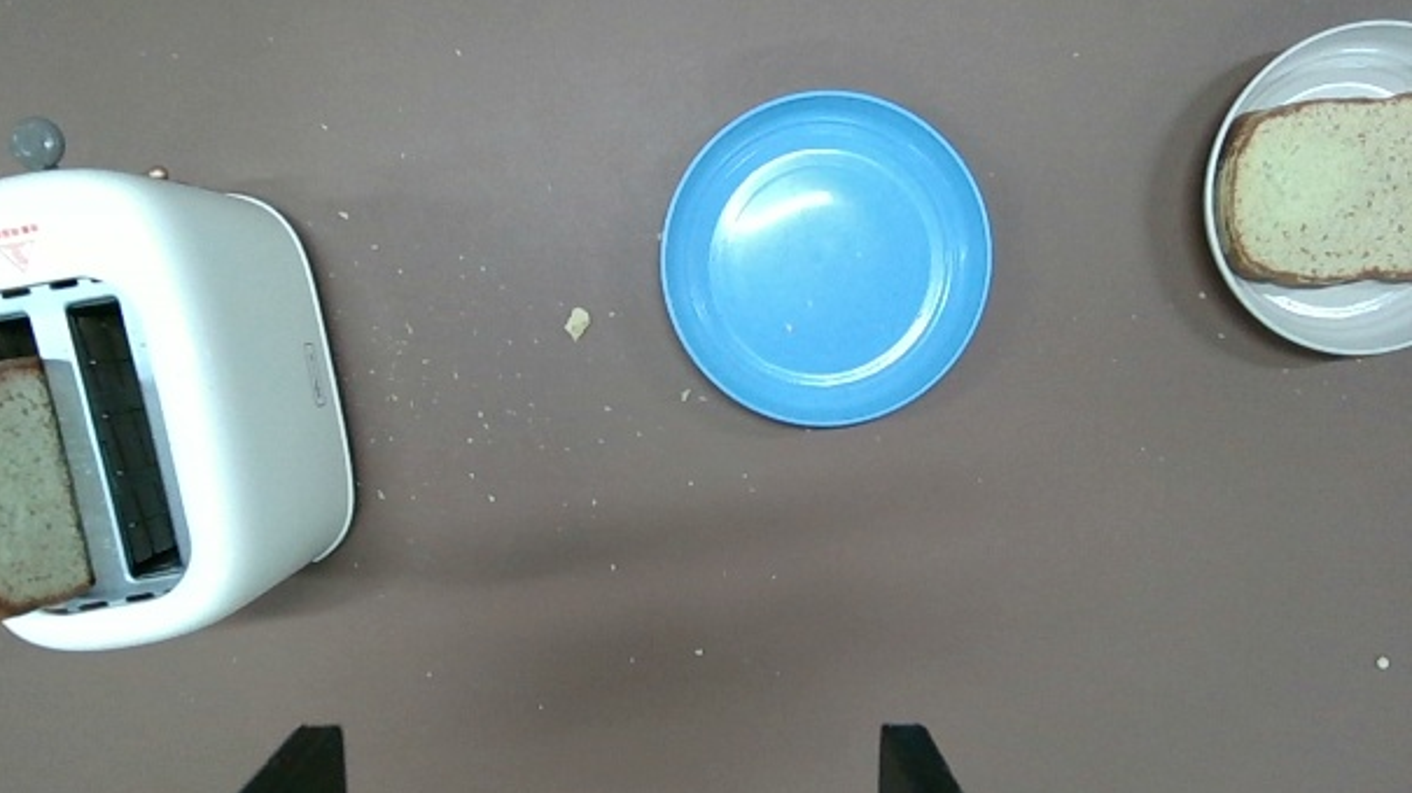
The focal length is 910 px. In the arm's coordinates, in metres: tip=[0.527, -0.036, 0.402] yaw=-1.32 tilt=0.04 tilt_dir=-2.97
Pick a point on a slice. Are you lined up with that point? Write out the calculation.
Slice: at (3, 553)
Spot straight below the gripper: (658, 417)
Gap right in the image: about -0.263 m
Gap up in the image: about -0.019 m
Image right, in the arm's axes = (cos(yaw), sin(yaw)) = (cos(-1.32), sin(-1.32)) = (0.248, -0.969)
Image up, in the arm's axes = (-sin(yaw), cos(yaw)) = (0.969, 0.248)
Move = gap right * image right + gap up * image up = -0.263 * (0.248, -0.969) + (-0.019) * (0.969, 0.248) = (-0.084, 0.250) m
Goal = tip + move = (0.527, -0.036) + (-0.084, 0.250) = (0.443, 0.214) m
Distance to move = sqrt((-0.084)^2 + 0.250^2) = 0.264 m
Lined up (within 0.02 m)? 0.264 >= 0.02, so no
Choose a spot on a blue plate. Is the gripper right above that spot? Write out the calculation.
Blue plate: at (829, 239)
Spot straight below the gripper: (658, 417)
Gap right in the image: about 0.108 m
Gap up in the image: about 0.109 m
Image right, in the arm's axes = (cos(yaw), sin(yaw)) = (cos(-1.32), sin(-1.32)) = (0.248, -0.969)
Image up, in the arm's axes = (-sin(yaw), cos(yaw)) = (0.969, 0.248)
Move = gap right * image right + gap up * image up = 0.108 * (0.248, -0.969) + 0.109 * (0.969, 0.248) = (0.132, -0.078) m
Goal = tip + move = (0.527, -0.036) + (0.132, -0.078) = (0.659, -0.114) m
Distance to move = sqrt(0.132^2 + (-0.078)^2) = 0.153 m
Lined up (within 0.02 m)? 0.153 >= 0.02, so no
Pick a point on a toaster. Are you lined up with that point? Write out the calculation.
Toaster: at (164, 297)
Spot straight below the gripper: (658, 417)
Gap right in the image: about -0.216 m
Gap up in the image: about 0.083 m
Image right, in the arm's axes = (cos(yaw), sin(yaw)) = (cos(-1.32), sin(-1.32)) = (0.248, -0.969)
Image up, in the arm's axes = (-sin(yaw), cos(yaw)) = (0.969, 0.248)
Move = gap right * image right + gap up * image up = -0.216 * (0.248, -0.969) + 0.083 * (0.969, 0.248) = (0.027, 0.230) m
Goal = tip + move = (0.527, -0.036) + (0.027, 0.230) = (0.554, 0.194) m
Distance to move = sqrt(0.027^2 + 0.230^2) = 0.232 m
Lined up (within 0.02 m)? 0.232 >= 0.02, so no
